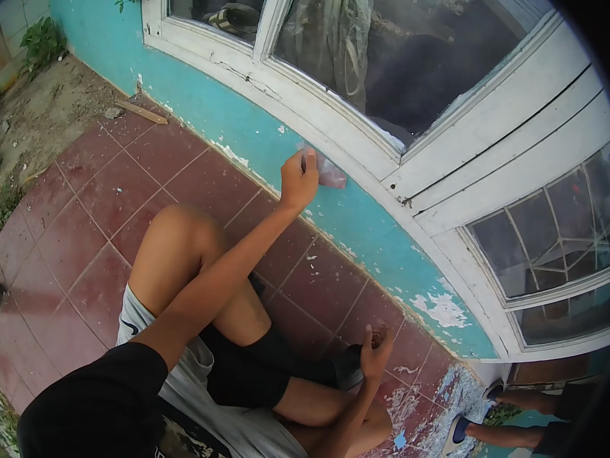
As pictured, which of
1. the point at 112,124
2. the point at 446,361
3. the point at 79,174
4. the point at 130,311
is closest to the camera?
the point at 130,311

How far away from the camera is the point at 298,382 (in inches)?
15.74

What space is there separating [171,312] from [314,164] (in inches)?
13.31

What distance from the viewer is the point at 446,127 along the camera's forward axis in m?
0.251

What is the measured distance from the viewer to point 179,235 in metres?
0.315

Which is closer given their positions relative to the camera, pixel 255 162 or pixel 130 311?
pixel 130 311

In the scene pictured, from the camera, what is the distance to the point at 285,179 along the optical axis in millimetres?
403

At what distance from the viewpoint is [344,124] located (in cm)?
34.7

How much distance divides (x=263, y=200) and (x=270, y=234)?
0.265 m

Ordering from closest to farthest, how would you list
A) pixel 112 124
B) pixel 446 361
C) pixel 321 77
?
1. pixel 321 77
2. pixel 112 124
3. pixel 446 361

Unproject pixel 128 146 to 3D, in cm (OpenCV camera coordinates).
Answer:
(-51.0, -24.8, 51.2)

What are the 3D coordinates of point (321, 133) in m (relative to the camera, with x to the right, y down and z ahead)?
(0.032, -0.168, 0.390)

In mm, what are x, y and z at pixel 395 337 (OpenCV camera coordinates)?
(293, 333, 637)

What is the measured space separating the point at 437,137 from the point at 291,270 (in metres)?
0.450

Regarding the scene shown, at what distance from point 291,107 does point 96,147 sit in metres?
0.611

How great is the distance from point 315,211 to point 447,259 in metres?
0.334

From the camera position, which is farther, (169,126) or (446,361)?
(446,361)

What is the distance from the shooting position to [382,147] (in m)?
0.343

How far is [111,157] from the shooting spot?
484mm

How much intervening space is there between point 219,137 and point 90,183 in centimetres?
40.3

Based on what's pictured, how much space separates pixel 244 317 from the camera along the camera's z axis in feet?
1.225

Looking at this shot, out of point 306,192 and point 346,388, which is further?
point 346,388

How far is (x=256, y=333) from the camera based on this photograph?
0.391m
